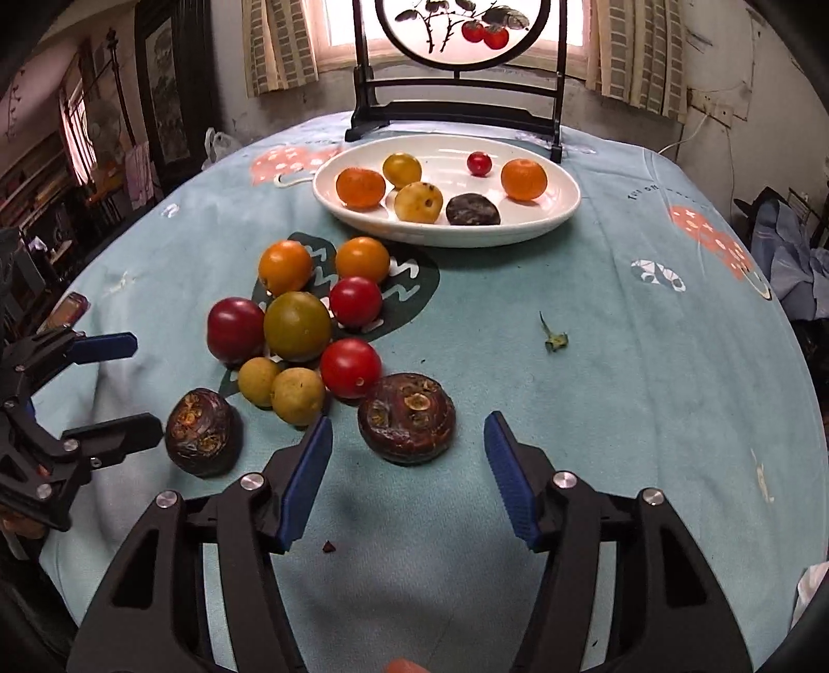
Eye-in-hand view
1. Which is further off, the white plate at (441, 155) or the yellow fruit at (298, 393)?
white plate
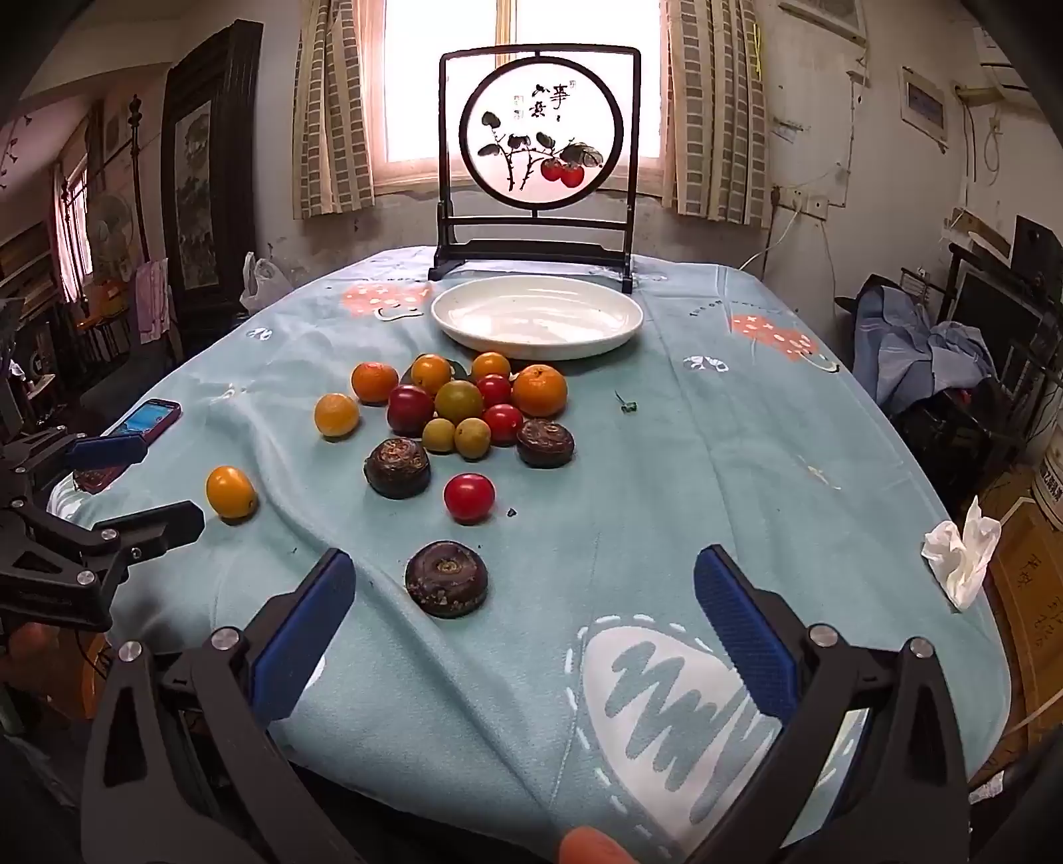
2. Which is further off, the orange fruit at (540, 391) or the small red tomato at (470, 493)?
orange fruit
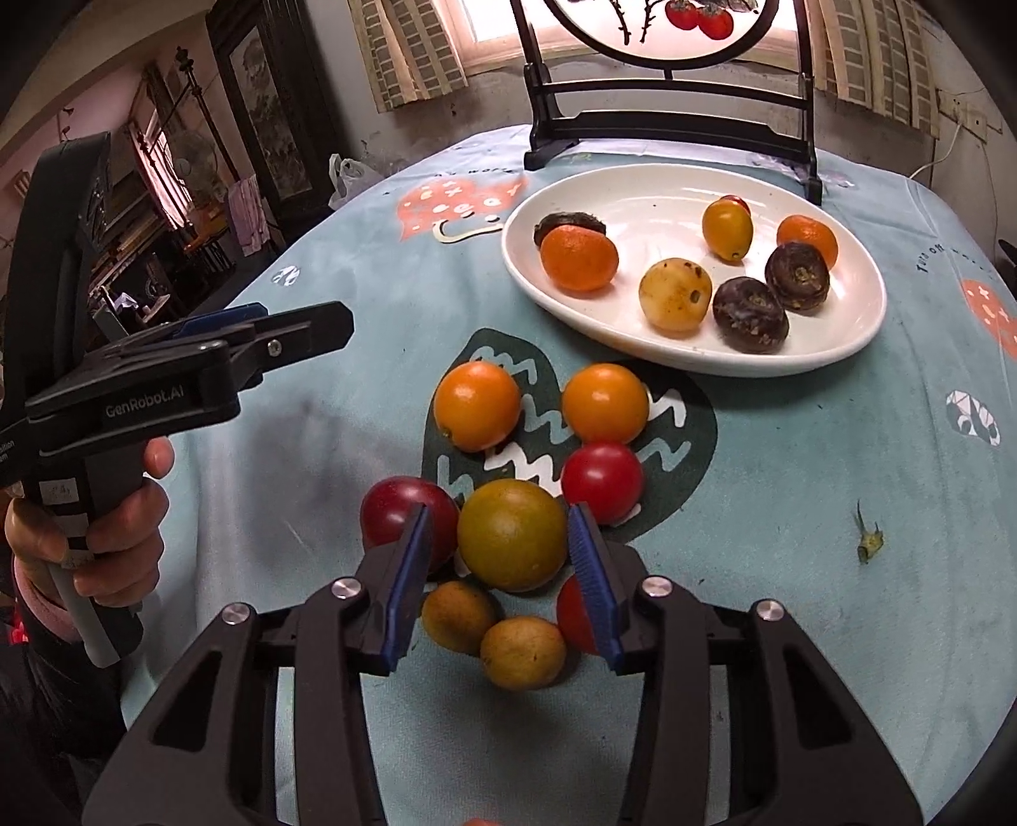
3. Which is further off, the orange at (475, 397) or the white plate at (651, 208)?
white plate
